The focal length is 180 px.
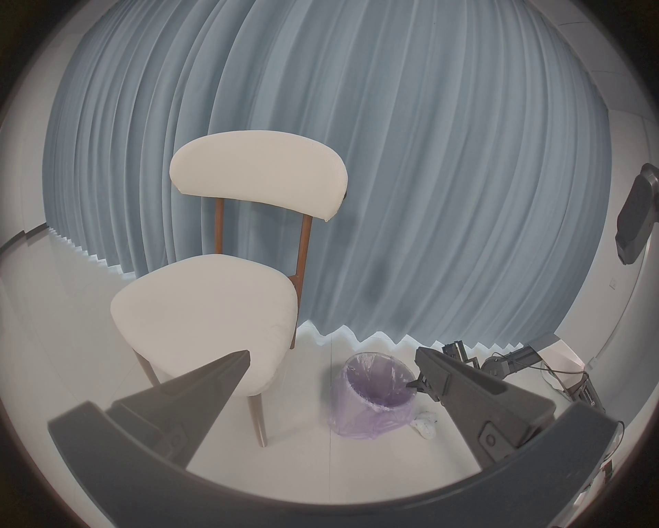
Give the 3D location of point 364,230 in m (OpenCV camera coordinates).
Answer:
(0.130, -0.125, 0.633)

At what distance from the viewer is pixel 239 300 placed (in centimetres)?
35.5

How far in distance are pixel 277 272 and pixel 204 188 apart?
321 millimetres

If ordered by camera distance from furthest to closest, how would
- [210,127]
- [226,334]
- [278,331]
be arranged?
[210,127] > [278,331] > [226,334]

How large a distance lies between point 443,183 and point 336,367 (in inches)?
35.19

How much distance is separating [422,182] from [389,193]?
0.13m

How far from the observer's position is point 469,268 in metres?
0.71

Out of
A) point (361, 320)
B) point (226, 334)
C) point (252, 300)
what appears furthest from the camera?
point (361, 320)

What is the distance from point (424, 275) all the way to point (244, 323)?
2.456 feet

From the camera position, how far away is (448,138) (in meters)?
0.47

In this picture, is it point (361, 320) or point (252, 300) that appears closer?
point (252, 300)

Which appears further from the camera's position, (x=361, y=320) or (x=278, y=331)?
(x=361, y=320)

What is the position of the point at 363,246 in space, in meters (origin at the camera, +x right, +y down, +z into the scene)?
(0.135, -0.068, 0.679)

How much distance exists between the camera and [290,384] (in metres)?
0.61

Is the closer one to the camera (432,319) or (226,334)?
(226,334)

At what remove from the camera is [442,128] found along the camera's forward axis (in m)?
0.47

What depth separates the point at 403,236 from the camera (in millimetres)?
642

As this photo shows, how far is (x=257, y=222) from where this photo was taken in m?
0.62

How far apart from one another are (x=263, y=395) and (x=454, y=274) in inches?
38.66

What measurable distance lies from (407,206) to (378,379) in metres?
0.64

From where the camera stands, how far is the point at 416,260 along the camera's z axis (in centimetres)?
75.6

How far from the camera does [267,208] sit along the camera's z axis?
617 millimetres

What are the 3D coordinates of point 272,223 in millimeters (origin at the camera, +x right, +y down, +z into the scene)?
(-217, -159, 657)
